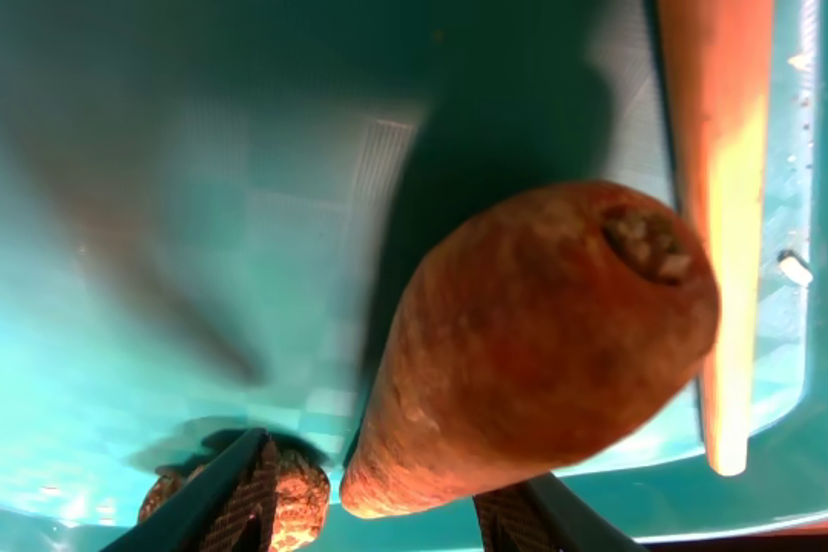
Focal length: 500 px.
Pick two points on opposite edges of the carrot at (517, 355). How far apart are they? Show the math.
Physical size: about 2.7 cm
Edge pixels: (472, 218), (555, 468)
Apparent size = sqrt((555 - 472)^2 + (468 - 218)^2) = 263 px
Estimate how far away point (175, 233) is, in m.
0.069
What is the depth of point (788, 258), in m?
0.065
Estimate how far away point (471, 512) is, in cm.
14.8
